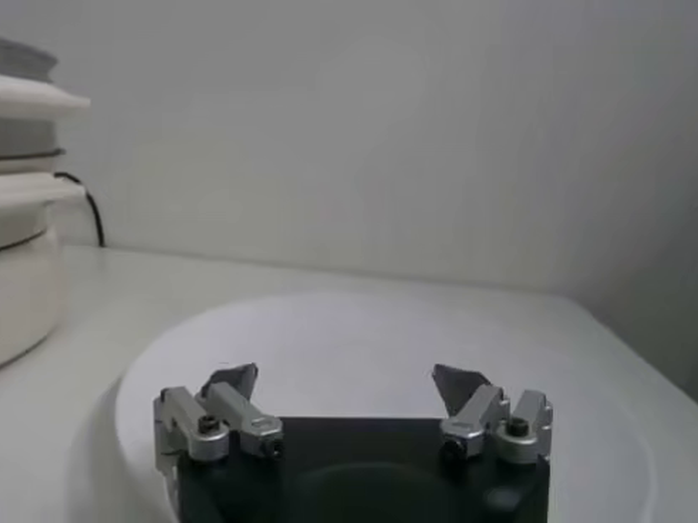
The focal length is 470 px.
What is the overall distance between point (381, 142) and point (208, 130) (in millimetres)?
217

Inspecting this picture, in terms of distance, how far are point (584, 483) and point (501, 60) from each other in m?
0.444

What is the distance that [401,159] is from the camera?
0.569m

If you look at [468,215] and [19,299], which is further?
[468,215]

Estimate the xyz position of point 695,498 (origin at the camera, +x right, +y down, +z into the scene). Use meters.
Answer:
(0.196, 0.134, 0.272)

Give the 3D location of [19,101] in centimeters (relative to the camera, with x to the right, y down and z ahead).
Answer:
(-19.2, -9.3, 25.9)

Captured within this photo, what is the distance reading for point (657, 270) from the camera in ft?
1.926

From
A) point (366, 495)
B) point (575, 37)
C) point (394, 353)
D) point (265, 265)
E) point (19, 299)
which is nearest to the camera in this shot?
point (366, 495)

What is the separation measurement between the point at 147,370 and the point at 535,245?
1.557 feet

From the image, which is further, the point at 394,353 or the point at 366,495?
the point at 394,353

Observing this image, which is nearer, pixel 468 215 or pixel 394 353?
pixel 394 353

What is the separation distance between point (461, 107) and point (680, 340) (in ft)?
1.344

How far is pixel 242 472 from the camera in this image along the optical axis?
13.3 centimetres

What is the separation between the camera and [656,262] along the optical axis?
0.584m

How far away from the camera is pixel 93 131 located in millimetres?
587

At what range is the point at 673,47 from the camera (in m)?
0.514

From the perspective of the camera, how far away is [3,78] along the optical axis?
26.0 centimetres

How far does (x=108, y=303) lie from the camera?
45.3 centimetres

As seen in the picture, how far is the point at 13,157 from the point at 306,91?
338 millimetres

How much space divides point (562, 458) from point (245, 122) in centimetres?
48.2

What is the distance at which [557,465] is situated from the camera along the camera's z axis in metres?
0.271

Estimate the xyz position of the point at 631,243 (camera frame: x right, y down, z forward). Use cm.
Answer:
(34.2, -2.1, 57.9)

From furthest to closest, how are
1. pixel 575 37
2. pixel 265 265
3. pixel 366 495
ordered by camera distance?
pixel 265 265 → pixel 575 37 → pixel 366 495
